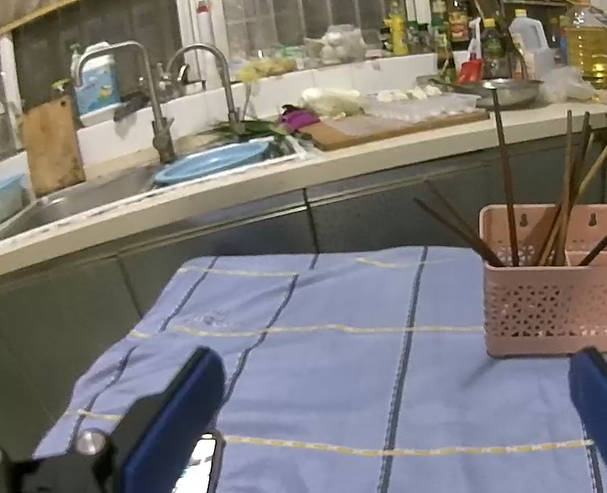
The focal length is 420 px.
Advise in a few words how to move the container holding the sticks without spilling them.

Keep it upright and lift gently.

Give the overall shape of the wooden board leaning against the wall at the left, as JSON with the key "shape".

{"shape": "rectangular"}

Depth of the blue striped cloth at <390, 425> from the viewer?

Approx. 32.7 cm.

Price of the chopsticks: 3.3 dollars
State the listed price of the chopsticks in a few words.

3.3 dollars

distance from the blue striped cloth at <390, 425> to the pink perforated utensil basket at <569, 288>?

Approx. 19.3 cm.

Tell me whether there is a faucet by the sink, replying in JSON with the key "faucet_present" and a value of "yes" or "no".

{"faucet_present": "yes"}

